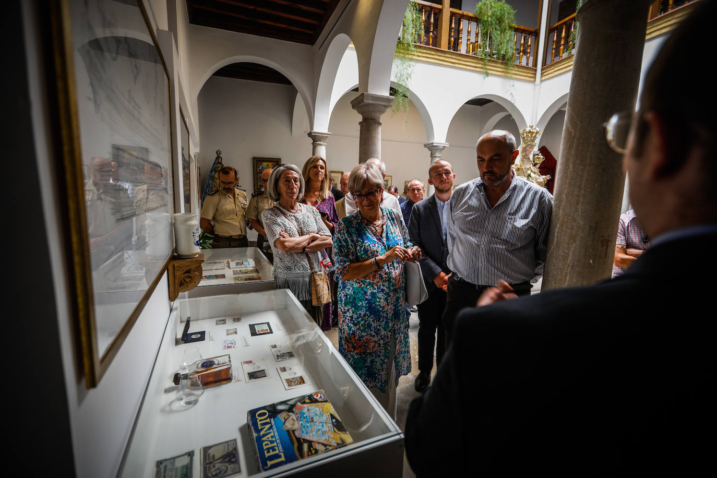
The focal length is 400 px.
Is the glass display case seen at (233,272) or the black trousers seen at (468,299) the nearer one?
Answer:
The black trousers.
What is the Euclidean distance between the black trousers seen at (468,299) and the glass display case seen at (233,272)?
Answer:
1504 mm.
